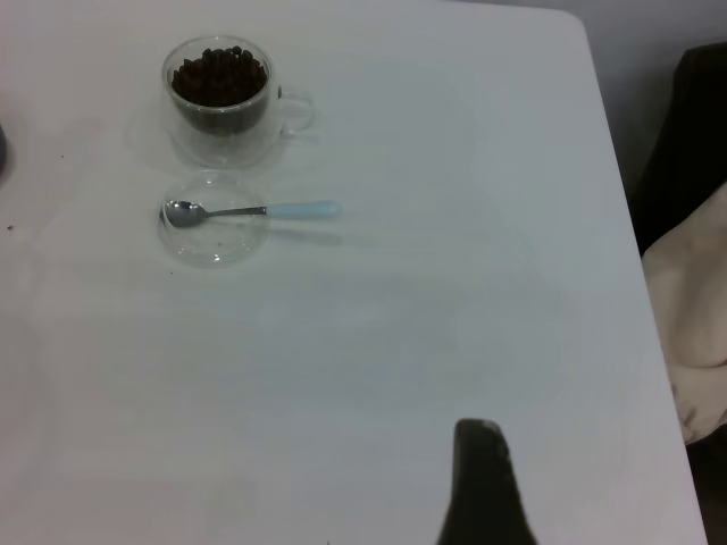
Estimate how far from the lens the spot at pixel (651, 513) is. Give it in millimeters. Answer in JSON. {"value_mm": 464}
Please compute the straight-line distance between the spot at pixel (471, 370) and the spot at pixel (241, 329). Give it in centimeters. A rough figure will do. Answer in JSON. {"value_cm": 17}
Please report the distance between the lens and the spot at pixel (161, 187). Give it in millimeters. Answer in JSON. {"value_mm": 560}
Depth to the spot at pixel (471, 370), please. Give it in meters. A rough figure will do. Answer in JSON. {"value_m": 0.50}
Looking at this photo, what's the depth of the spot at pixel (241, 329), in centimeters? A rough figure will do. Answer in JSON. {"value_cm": 50}
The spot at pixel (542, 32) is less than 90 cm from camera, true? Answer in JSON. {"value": true}
